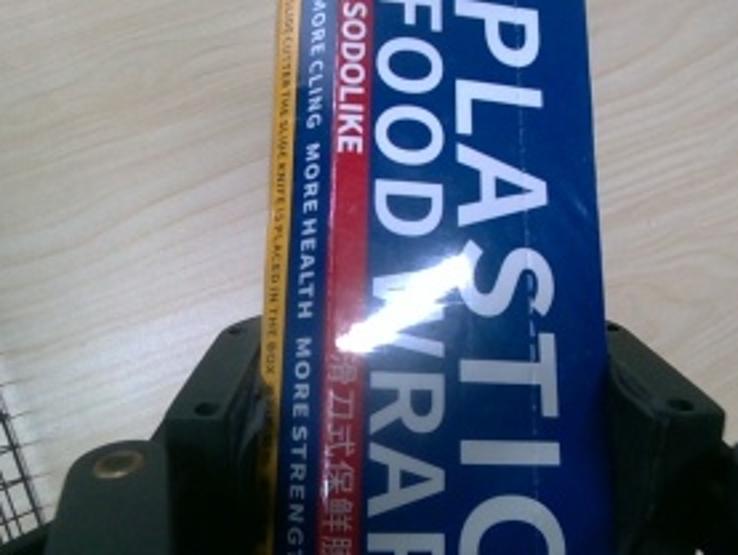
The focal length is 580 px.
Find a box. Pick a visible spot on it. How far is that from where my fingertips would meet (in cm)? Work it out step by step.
Where the fingertips would meet: pixel (411, 358), depth ≈ 11.4 cm
Box: pixel (435, 465), depth ≈ 7.8 cm
Ahead = object depth − fingertip depth = 7.8 − 11.4 = -3.6 cm
Right of the fingertips ≈ 0.0 cm
Down from the fingertips ≈ 1.2 cm
Distance = √(ahead² + right² + down²) = √((-3.6)² + 0.0² + 1.2²) = 3.8 cm
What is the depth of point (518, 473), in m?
0.079
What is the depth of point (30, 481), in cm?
22.8
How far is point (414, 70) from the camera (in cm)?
9.2
